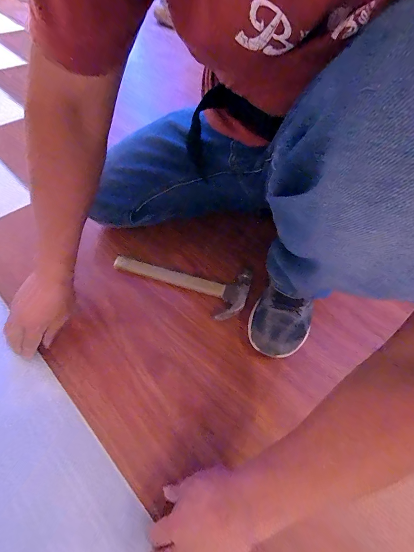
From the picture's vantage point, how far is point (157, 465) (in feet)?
1.24

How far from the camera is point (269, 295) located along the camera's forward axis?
0.48 m

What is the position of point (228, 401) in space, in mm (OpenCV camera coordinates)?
(36, 209, 425)

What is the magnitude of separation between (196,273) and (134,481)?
0.37m

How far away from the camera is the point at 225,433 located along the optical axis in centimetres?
39.4

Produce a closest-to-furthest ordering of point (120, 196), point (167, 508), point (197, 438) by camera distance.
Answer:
point (167, 508)
point (197, 438)
point (120, 196)

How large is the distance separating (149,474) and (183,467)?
51 millimetres

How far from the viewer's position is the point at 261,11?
0.16m

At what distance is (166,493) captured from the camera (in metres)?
0.35

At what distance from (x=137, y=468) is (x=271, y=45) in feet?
1.66

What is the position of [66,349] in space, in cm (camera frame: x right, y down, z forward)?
(-24.5, 12.9, 44.6)

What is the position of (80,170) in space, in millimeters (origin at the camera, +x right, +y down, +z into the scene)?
(-176, -146, 354)

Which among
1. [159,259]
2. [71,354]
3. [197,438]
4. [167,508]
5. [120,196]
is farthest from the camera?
[159,259]

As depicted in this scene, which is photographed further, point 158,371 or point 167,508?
point 158,371

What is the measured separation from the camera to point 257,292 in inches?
20.92

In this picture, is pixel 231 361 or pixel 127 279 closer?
pixel 231 361

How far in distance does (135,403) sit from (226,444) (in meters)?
0.16

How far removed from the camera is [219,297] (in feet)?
1.70

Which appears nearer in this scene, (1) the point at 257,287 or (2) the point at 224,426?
(2) the point at 224,426

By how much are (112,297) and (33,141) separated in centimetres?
28.7

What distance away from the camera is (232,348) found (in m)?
0.47

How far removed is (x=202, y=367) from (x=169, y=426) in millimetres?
105

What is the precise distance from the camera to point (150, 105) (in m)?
0.48
